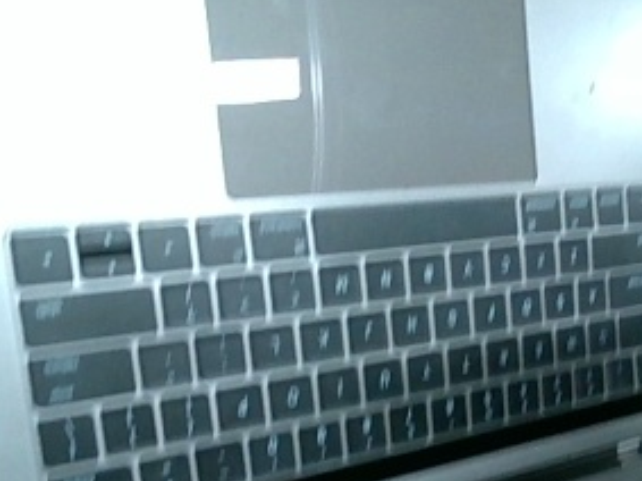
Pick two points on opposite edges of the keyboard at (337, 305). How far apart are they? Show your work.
Actual size ≈ 9.7 cm
Endpoints: (329, 207), (353, 473)
Apparent size = sqrt((353 - 329)^2 + (473 - 207)^2) = 267 px
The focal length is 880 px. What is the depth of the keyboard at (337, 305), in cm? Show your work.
Distance = focal length * actual size / apparent size = 880 * 9.7 / 267 = 32.0 cm
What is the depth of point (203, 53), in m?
0.282
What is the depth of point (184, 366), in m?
0.287
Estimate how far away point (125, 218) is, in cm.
27.3
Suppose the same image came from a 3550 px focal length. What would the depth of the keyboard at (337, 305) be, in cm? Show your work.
Distance = focal length * actual size / apparent size = 3550 * 9.7 / 267 = 129.0 cm
